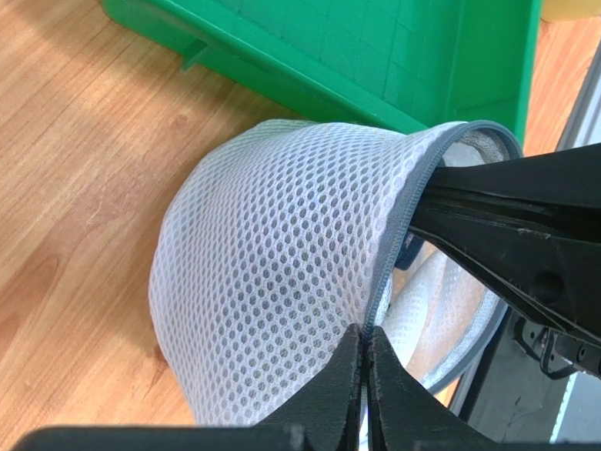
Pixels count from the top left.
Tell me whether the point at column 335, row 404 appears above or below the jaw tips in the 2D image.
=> below
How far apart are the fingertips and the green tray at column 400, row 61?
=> 24.2 cm
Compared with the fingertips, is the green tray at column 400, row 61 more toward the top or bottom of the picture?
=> top
